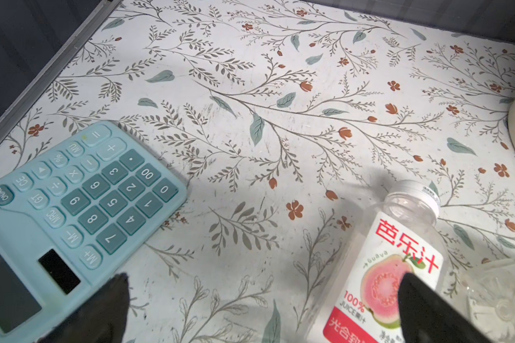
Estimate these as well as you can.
An arrow drawn on the photo from the guava juice bottle @ 389,270 to the light blue calculator @ 51,220 points which way horizontally, left or right?
=> left
Should the camera pan right to bring the guava juice bottle @ 389,270 to the centre of the shot?
=> yes
To find the light blue calculator @ 51,220 in a copy of this photo flipped top-to-bottom, should you look on the right or left?
=> left
